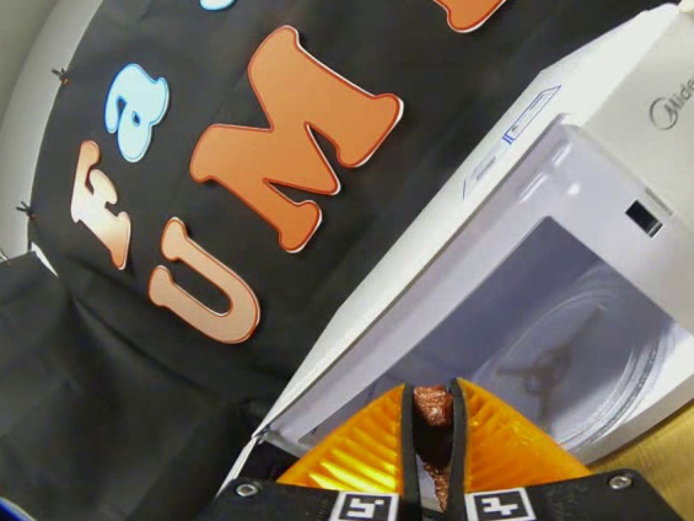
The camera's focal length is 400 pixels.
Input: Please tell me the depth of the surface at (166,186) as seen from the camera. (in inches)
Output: 30.2 in, roughly.
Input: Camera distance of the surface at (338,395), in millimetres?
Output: It's 245 mm away.
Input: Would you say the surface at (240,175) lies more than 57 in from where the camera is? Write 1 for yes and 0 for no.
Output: 0
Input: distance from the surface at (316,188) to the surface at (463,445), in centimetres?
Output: They're about 60.1 cm apart.
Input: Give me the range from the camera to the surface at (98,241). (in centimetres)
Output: The depth is 89.5 cm.
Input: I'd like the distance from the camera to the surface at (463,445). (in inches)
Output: Roughly 3.6 in.
